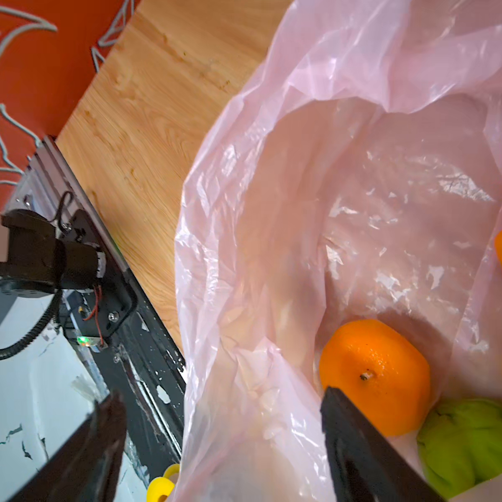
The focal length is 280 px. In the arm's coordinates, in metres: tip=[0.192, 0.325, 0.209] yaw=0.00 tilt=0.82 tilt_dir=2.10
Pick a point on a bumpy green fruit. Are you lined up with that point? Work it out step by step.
Bumpy green fruit: pixel (476, 444)
Where the gripper would land if lowered vertically: (322, 351)
Gap right in the image ≈ 0.091 m
Gap up in the image ≈ -0.042 m
Image right, in the arm's axes = (cos(yaw), sin(yaw)) = (cos(0.00), sin(0.00)) = (1.000, 0.000)
Image up, in the arm's axes = (-sin(yaw), cos(yaw)) = (0.000, 1.000)
Move = gap right * image right + gap up * image up = 0.091 * (1.000, 0.000) + (-0.042) * (0.000, 1.000) = (0.091, -0.042) m
Target = tip + move = (0.192, 0.325) + (0.091, -0.042) = (0.283, 0.283) m
Distance to move = sqrt(0.091^2 + (-0.042)^2) = 0.100 m
Lined up (within 0.02 m)? 0.100 >= 0.02, so no
